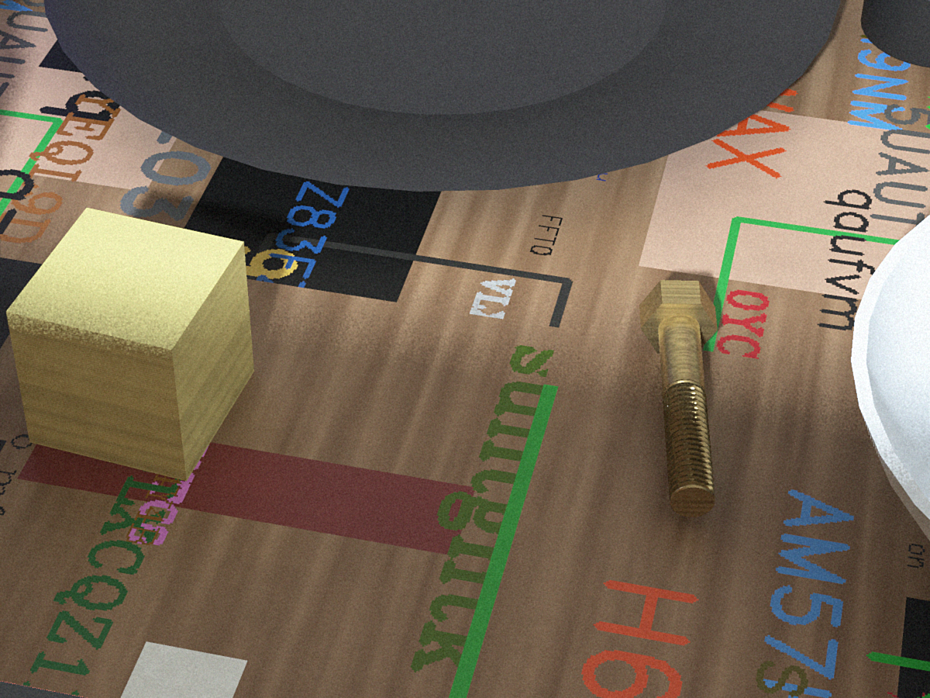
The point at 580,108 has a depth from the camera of 0.548m.
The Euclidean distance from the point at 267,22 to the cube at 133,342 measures 0.182m.
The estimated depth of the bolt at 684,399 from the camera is 0.457m.
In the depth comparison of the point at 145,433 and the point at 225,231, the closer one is the point at 145,433.
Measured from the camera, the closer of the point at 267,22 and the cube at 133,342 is the cube at 133,342.
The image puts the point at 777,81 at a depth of 0.548m.
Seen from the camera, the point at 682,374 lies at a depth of 0.463m.
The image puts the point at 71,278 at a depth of 0.446m.
